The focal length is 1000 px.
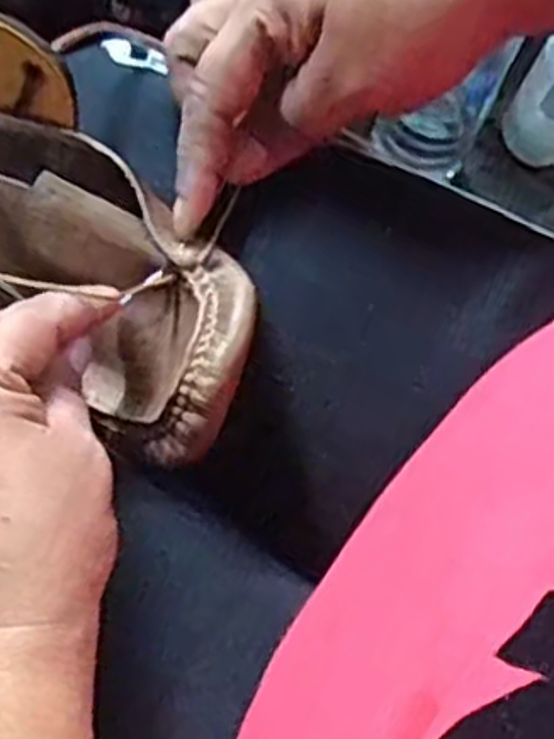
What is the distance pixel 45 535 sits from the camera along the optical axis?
0.268 meters

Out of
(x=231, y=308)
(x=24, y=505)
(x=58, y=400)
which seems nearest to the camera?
(x=24, y=505)

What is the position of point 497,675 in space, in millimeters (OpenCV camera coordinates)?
(43, 59, 192)

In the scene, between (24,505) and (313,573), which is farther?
(313,573)

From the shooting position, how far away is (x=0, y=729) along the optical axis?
9.48 inches

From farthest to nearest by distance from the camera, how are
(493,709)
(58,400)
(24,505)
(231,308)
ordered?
(231,308) > (58,400) > (24,505) > (493,709)

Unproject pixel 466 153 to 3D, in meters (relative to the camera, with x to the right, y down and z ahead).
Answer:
(0.155, -0.176, 0.867)

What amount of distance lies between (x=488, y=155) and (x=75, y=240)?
58.1 cm

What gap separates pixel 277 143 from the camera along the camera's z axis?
35.3 centimetres

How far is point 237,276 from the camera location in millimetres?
348

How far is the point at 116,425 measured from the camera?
362 mm

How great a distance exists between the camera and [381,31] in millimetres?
322

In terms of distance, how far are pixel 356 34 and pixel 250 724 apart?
0.694ft

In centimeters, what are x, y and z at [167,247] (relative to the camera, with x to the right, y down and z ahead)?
(-3.8, -4.1, 34.8)

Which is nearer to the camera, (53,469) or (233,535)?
(53,469)

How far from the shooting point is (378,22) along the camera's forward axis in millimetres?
321

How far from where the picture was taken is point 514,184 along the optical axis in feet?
2.864

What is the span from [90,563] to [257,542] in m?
0.097

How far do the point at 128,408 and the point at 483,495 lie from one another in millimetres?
152

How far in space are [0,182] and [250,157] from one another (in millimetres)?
89

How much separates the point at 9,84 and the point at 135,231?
0.063 meters

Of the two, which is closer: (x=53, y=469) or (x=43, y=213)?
(x=53, y=469)

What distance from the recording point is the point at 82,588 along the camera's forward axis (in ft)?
0.890
